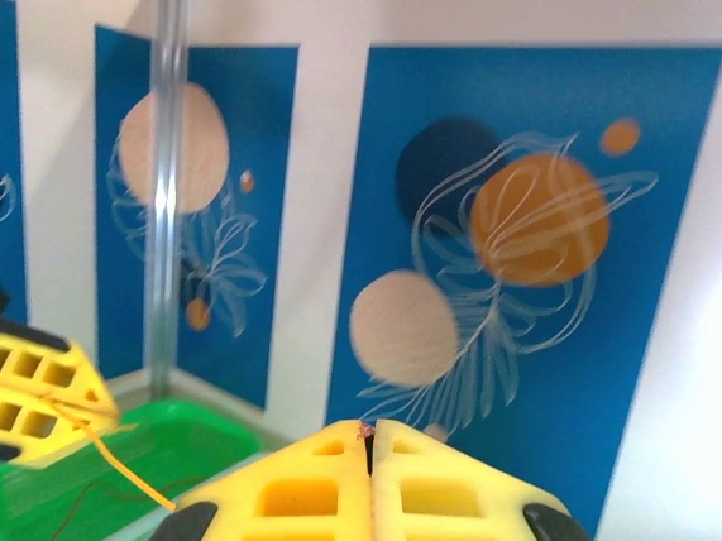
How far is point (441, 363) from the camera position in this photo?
68.7 centimetres

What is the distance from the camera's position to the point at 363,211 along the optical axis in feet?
2.373

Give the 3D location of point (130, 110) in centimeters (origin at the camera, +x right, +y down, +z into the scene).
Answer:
(-39.5, -27.5, 84.9)

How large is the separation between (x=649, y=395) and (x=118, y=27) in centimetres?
92.8

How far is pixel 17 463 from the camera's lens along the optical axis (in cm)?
18.7

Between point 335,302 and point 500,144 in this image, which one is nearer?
point 500,144

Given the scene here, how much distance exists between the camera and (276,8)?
29.93 inches

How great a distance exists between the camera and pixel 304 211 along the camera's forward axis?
0.780 metres

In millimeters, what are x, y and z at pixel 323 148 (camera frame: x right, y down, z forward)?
(-57, -183, 747)

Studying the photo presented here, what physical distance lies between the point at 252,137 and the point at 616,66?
1.765ft

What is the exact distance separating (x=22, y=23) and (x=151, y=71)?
204mm

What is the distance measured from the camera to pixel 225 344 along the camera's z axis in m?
0.918

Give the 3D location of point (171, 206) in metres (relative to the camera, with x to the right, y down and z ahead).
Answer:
(-0.355, -0.120, 0.931)

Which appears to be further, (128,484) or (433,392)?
(128,484)

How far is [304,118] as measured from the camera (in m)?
0.759

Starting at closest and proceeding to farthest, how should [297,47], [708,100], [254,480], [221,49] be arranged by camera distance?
[254,480] → [708,100] → [297,47] → [221,49]

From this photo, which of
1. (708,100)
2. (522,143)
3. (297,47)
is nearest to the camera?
(708,100)

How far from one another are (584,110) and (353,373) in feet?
1.578

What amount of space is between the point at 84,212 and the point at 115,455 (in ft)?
1.377

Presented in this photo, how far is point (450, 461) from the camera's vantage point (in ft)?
0.248

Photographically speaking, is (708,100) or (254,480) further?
(708,100)

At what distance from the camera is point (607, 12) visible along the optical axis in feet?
1.736

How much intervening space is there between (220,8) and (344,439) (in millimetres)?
899
